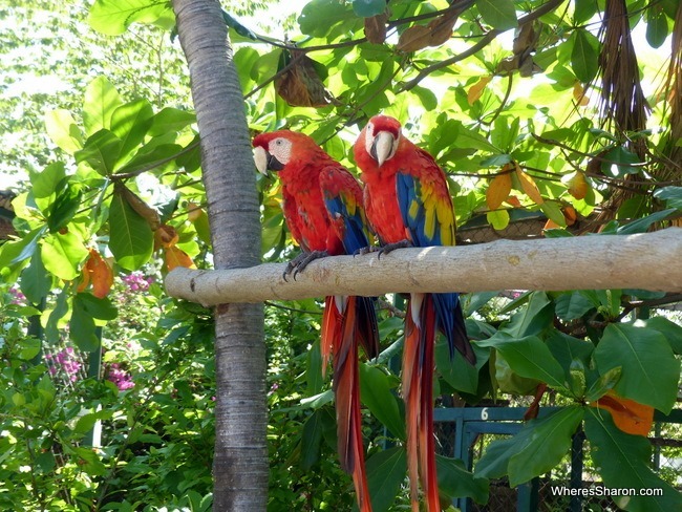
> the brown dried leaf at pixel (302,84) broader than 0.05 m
yes
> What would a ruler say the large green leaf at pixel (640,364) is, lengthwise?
0.21 m
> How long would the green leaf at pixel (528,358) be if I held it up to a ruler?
0.20 m
